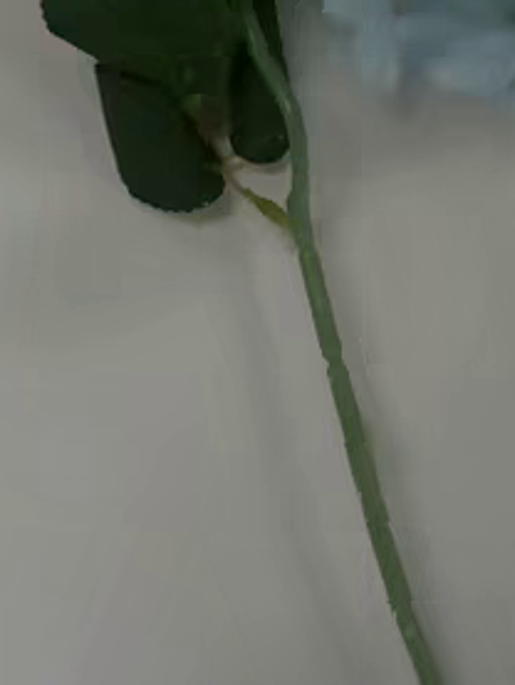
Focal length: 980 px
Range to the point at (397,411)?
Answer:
approximately 26.9 centimeters
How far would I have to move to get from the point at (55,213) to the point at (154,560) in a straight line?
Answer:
approximately 9.5 centimeters
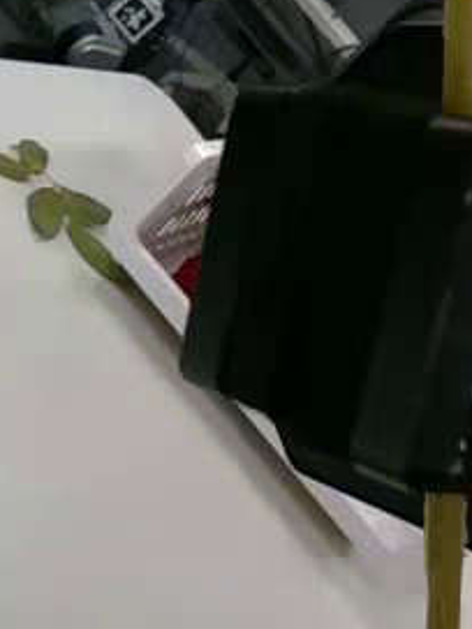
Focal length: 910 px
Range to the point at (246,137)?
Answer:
approximately 9.7 centimeters
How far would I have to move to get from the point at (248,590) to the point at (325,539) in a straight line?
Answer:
approximately 13.6 centimeters
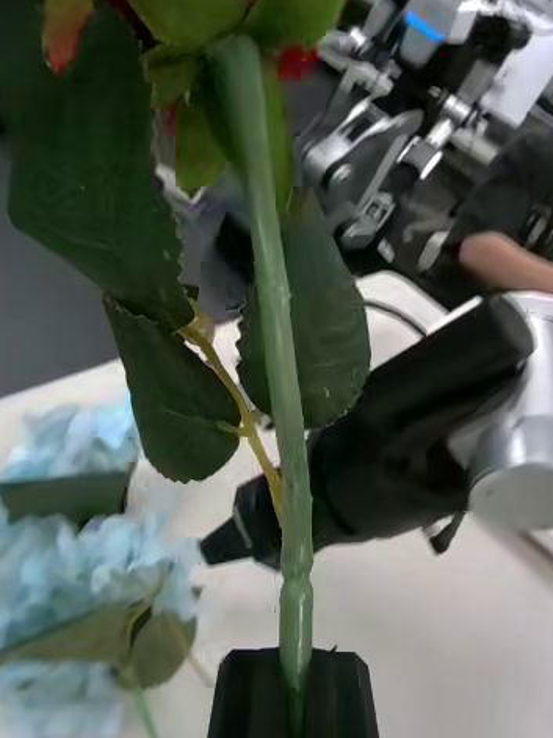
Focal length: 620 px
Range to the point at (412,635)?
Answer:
approximately 57.7 centimeters
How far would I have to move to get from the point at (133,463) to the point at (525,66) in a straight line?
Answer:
approximately 285.2 centimeters
